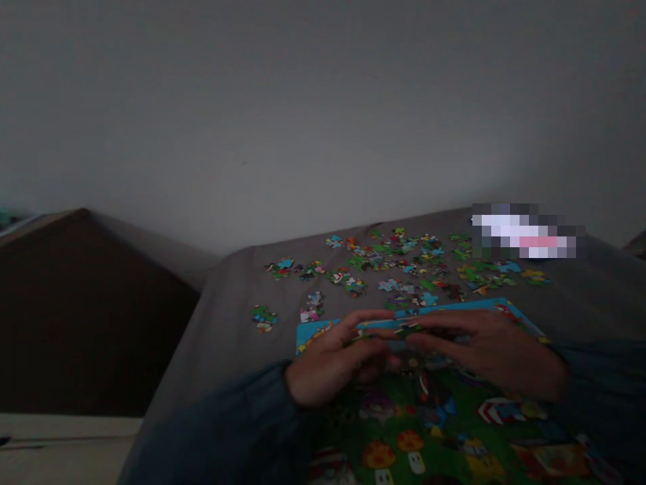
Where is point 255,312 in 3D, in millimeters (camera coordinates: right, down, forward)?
(-112, 156, 360)

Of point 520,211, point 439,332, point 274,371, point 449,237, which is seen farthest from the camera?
point 520,211

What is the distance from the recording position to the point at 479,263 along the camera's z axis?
353 mm

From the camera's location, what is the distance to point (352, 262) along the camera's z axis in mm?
417

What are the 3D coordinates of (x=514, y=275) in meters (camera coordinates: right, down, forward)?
(0.291, 0.066, 0.325)

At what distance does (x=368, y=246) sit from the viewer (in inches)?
17.62

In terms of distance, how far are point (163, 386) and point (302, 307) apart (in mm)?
221

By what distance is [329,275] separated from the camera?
395mm

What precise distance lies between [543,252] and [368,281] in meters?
0.307

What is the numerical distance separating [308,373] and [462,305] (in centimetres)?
24.2

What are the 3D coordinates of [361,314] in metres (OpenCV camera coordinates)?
(0.043, 0.106, 0.238)

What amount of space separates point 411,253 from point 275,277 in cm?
27.0

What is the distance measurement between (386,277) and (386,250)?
8.5 cm

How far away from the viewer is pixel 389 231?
0.475 m

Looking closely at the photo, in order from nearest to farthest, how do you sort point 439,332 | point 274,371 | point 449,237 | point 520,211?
1. point 274,371
2. point 439,332
3. point 449,237
4. point 520,211

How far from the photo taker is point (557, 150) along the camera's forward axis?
1.643 ft

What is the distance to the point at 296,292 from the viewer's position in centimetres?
38.0

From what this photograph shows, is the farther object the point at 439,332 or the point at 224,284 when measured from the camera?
the point at 224,284

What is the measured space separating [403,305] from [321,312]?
0.417 feet

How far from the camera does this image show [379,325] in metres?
0.297

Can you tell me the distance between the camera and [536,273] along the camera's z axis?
0.318 meters

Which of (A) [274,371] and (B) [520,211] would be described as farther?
(B) [520,211]

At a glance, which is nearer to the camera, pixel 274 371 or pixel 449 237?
pixel 274 371
